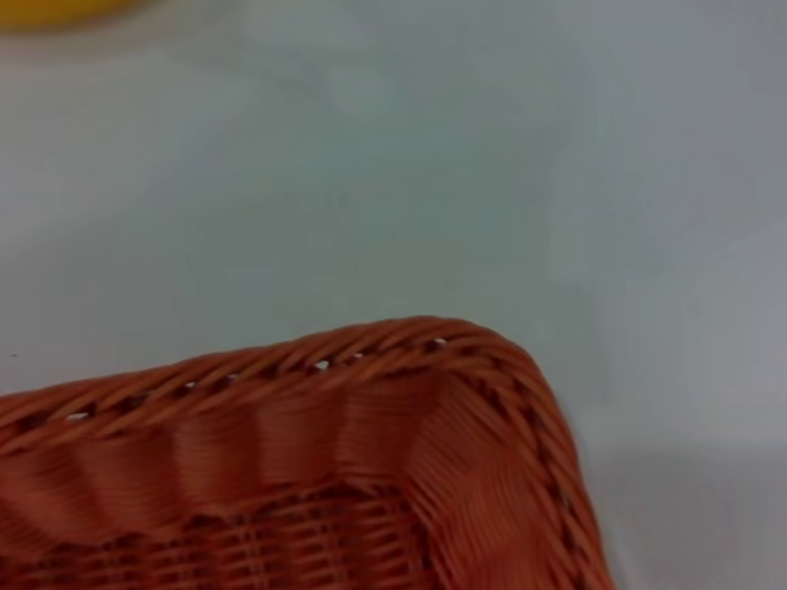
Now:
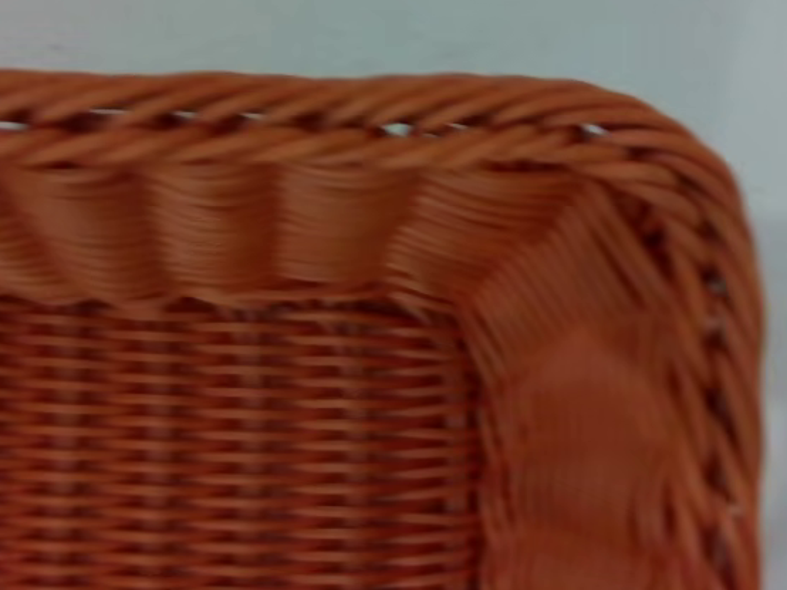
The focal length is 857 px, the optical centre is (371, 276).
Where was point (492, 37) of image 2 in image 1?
[342, 297]
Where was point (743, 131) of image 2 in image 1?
[536, 343]
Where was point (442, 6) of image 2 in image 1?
[303, 279]
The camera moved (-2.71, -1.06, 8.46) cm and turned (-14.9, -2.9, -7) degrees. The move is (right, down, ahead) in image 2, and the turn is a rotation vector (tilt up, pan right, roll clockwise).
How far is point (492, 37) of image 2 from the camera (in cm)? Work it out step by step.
Same point in image 1: (342, 297)
Lens distortion: small
Without the rotation = (342, 297) rotated by (14.9, 2.9, 7) degrees = (397, 70)
Shift in x = 397 − 492 = -95 px
Pixels from centre = 397 − 371 = 26 px
Depth = (focal length × move right − pixels from centre × move ahead) ÷ shift = (857 × (-2.71) − 26 × 8.46) ÷ (-95) = (-2322.47 − 219.96) ÷ (-95) = -2542.43 ÷ (-95) = 26.8 cm
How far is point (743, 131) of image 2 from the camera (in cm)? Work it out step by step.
Same point in image 1: (536, 343)
Lens distortion: small
Without the rotation = (536, 343) rotated by (14.9, 2.9, 7) degrees = (588, 141)
Shift in x = 588 − 743 = -155 px
Pixels from centre = 588 − 371 = 217 px
Depth = (focal length × move right − pixels from centre × move ahead) ÷ shift = (857 × (-2.71) − 217 × 8.46) ÷ (-155) = (-2322.47 − 1835.82) ÷ (-155) = -4158.29 ÷ (-155) = 26.8 cm
